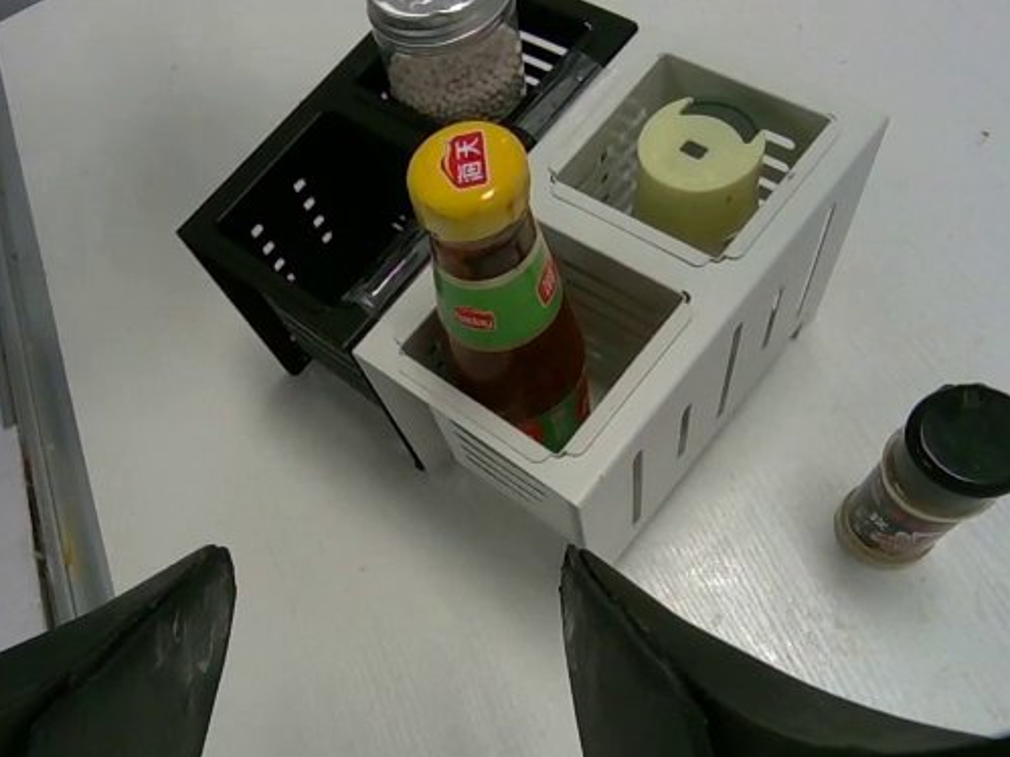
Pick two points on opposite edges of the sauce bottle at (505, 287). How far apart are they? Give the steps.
Real size: about 3.9 cm
Edge pixels: (437, 309), (557, 272)
Apparent size = sqrt((557 - 437)^2 + (309 - 272)^2) = 126 px
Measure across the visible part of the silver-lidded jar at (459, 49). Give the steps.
Real size: about 5.7 cm
Edge pixels: (384, 53), (521, 47)
Apparent size = sqrt((521 - 384)^2 + (53 - 47)^2) = 137 px
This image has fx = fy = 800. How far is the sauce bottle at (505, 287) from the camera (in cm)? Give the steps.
Depth = focal length * real size / apparent size = 800 * 3.9 / 126 = 24.8 cm
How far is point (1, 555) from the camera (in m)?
0.455
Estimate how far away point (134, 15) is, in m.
0.620
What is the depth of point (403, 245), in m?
0.313
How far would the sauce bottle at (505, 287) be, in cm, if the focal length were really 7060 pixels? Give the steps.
Depth = focal length * real size / apparent size = 7060 * 3.9 / 126 = 218.5 cm
